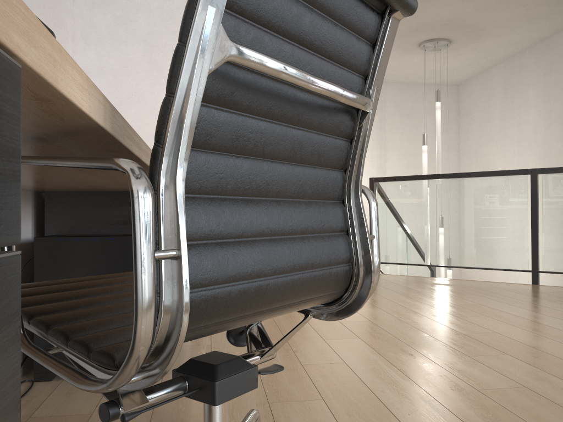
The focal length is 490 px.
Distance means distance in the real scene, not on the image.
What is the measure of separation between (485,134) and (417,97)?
4.11ft

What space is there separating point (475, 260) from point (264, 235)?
4.22 m

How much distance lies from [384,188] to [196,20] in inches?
183

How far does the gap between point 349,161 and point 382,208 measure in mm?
4252

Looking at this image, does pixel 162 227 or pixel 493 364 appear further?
pixel 493 364

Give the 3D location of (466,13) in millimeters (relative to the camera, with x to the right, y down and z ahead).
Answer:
(1922, -2053, 5065)

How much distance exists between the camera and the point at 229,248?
659mm

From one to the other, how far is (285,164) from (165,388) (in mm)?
402

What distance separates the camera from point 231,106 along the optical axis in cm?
65

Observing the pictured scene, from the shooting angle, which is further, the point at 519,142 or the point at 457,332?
the point at 519,142

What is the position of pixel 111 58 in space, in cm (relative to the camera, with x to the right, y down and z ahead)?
(-92, -83, 265)

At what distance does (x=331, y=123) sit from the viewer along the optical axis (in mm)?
837

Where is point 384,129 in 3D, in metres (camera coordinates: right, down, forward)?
(1.60, -1.27, 7.60)

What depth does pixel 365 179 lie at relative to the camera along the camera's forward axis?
7091 millimetres

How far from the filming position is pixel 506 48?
6119 mm

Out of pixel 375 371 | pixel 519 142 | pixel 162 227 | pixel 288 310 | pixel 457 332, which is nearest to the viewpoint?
pixel 162 227

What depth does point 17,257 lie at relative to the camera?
0.33 metres

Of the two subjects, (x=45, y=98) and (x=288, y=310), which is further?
(x=288, y=310)

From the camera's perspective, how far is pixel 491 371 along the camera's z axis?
6.12 ft

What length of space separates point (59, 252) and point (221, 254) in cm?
136

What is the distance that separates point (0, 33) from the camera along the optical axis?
30cm

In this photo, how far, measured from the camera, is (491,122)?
6924mm

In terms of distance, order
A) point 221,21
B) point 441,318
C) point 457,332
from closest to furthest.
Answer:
point 221,21 < point 457,332 < point 441,318
